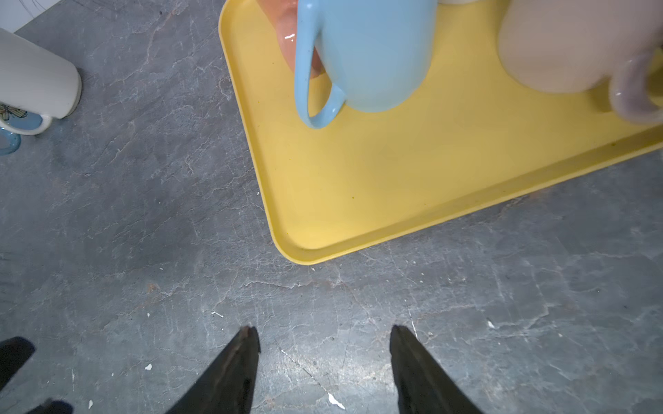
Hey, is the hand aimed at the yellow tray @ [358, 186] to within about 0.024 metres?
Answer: No.
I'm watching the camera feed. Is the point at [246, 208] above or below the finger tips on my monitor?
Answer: Above.
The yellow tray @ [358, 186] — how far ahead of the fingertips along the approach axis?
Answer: Approx. 0.117 metres.
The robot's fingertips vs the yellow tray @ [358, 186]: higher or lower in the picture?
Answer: Lower.
